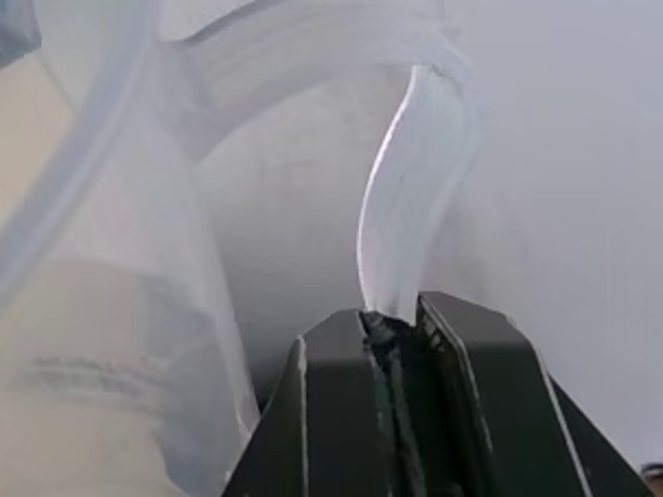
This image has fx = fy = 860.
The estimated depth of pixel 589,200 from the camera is 88 cm.
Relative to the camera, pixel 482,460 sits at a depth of 6 cm.
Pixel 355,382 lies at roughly 7 cm from the camera.
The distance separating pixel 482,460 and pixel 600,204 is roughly 86 cm.
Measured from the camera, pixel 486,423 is 6 cm away.
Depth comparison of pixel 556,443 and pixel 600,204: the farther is pixel 600,204.
